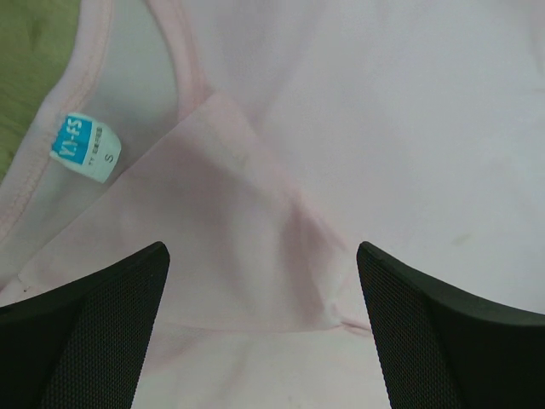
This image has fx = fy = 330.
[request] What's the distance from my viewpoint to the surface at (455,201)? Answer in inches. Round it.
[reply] 10
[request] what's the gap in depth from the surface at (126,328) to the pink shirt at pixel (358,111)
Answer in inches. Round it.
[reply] 4
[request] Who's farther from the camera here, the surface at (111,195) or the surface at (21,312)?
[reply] surface at (111,195)
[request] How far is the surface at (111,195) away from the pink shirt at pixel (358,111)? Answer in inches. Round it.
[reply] 6
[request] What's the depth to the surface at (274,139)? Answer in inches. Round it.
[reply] 8
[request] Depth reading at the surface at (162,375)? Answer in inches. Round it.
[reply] 8
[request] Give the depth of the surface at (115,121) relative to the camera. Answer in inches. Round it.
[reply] 6
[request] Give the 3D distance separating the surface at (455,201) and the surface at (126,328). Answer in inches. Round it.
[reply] 9
